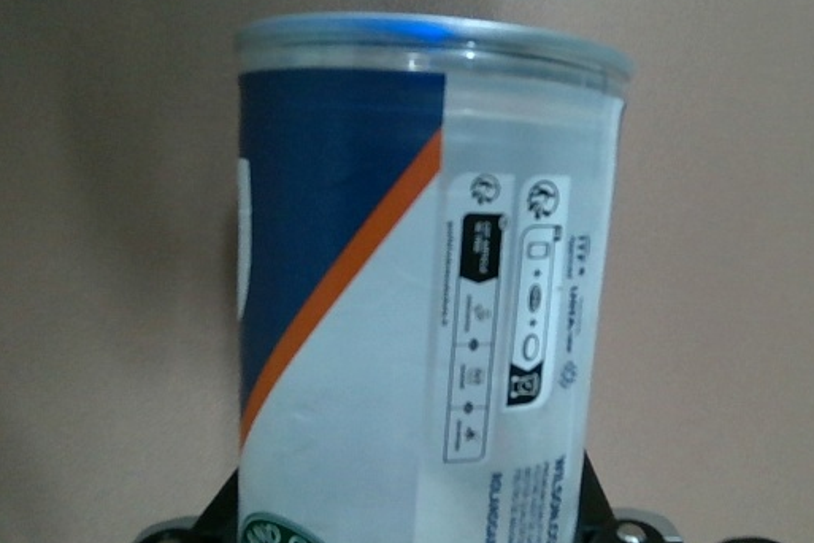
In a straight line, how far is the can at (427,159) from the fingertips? 10 cm.
